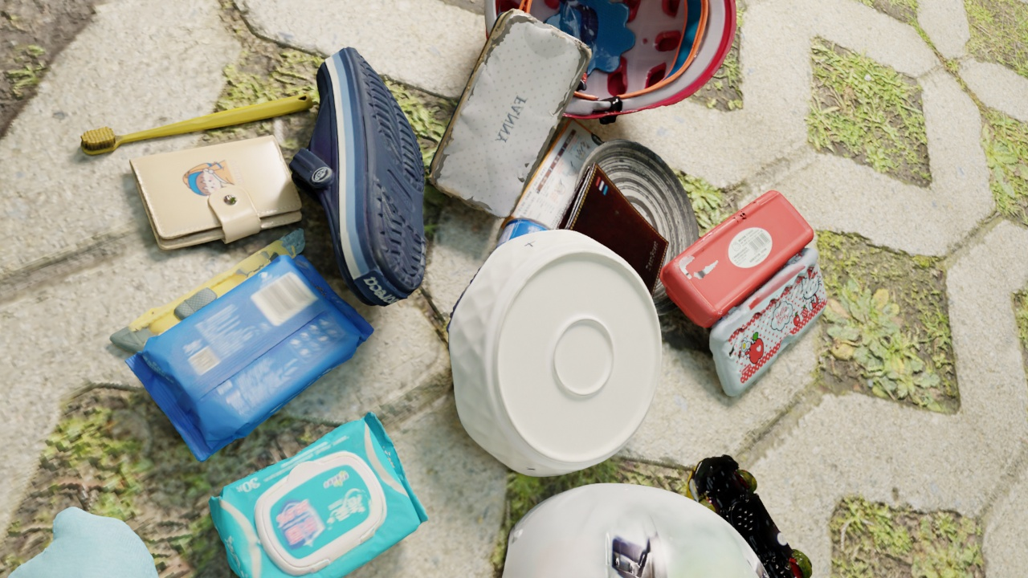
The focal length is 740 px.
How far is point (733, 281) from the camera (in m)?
0.729
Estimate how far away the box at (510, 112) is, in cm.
65.3
